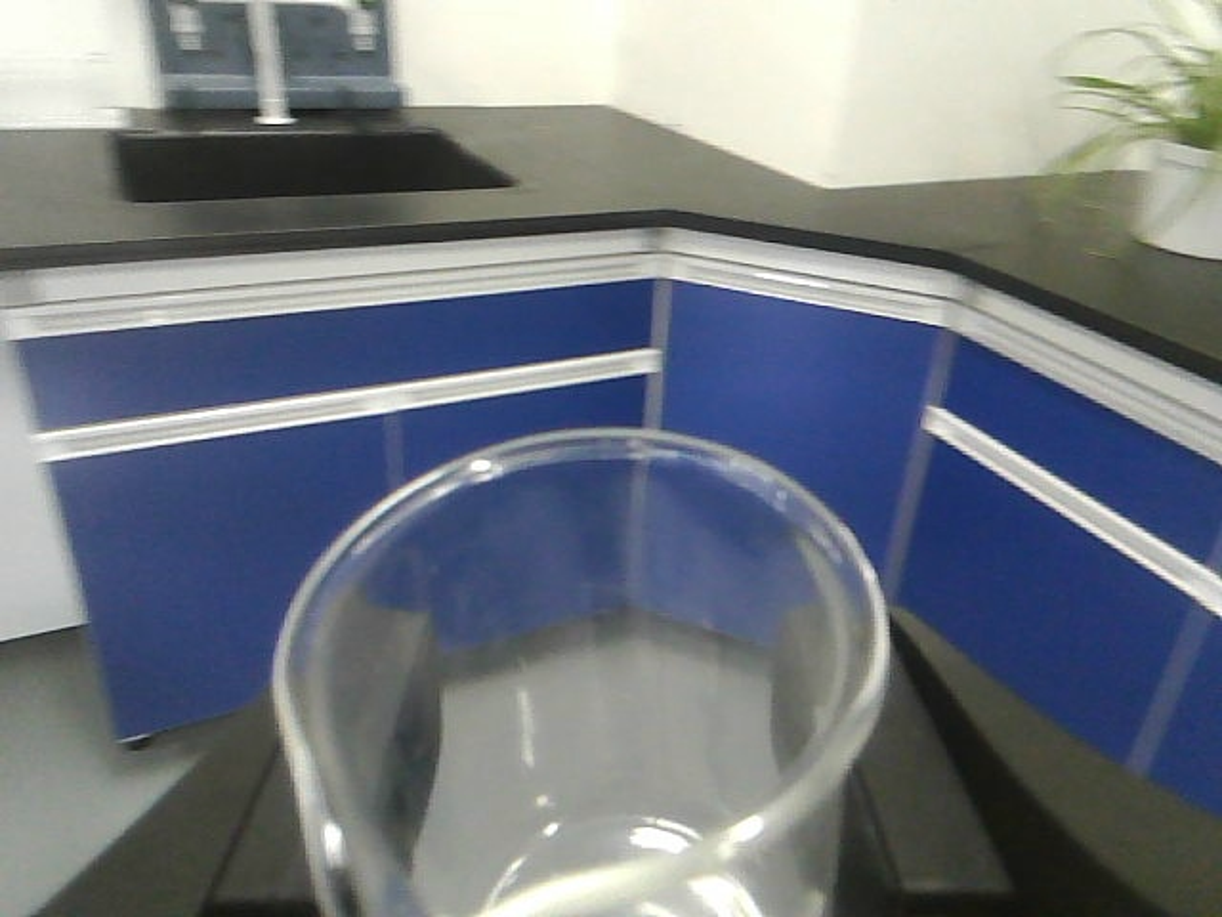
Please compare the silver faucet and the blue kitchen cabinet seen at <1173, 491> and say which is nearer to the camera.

The blue kitchen cabinet.

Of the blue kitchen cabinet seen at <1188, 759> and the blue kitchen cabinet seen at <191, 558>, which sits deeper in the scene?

The blue kitchen cabinet seen at <191, 558>.

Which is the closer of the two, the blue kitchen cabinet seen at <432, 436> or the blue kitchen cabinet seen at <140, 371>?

The blue kitchen cabinet seen at <140, 371>.

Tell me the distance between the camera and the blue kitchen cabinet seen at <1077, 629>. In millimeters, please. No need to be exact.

1102 millimetres.

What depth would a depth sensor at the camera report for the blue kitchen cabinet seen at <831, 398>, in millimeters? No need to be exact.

1292 millimetres.

